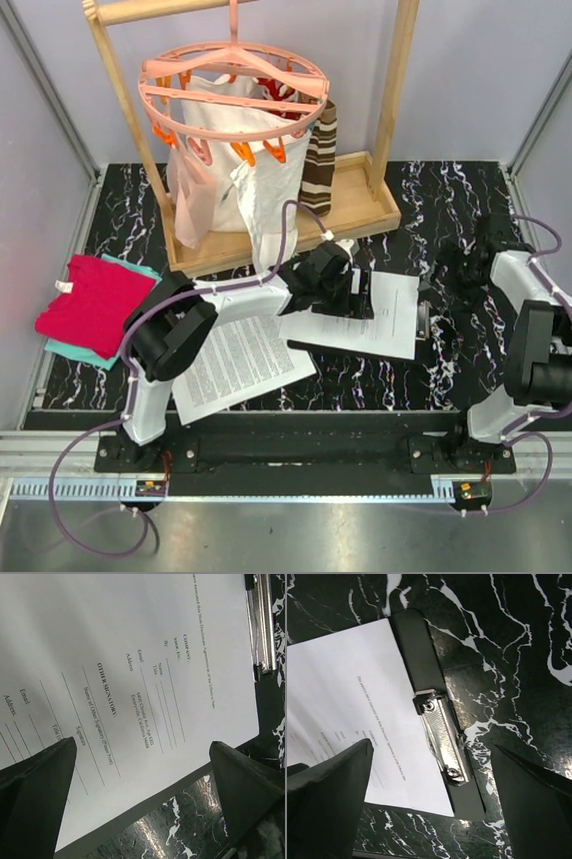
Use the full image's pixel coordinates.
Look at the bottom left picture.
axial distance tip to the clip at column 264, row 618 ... 13 cm
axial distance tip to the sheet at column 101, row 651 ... 5 cm
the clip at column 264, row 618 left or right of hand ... right
